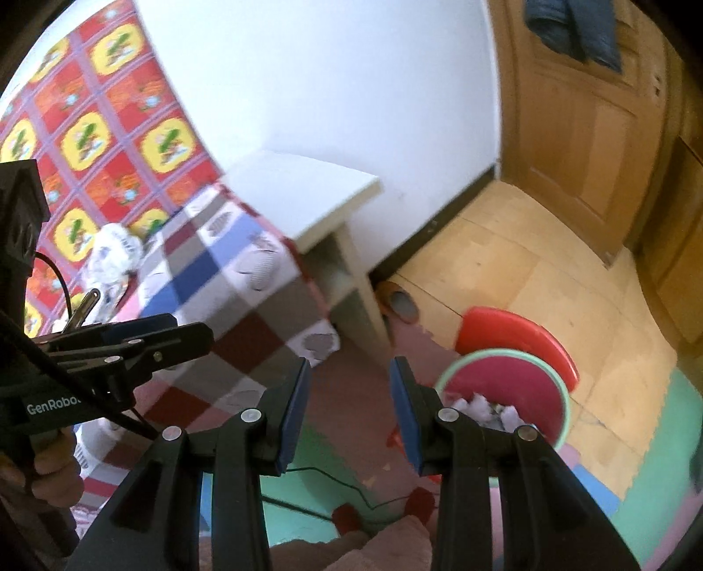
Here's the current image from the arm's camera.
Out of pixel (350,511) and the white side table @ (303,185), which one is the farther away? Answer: pixel (350,511)
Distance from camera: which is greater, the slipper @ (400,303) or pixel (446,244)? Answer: pixel (446,244)
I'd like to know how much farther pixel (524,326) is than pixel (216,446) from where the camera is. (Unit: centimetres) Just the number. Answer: 35.5
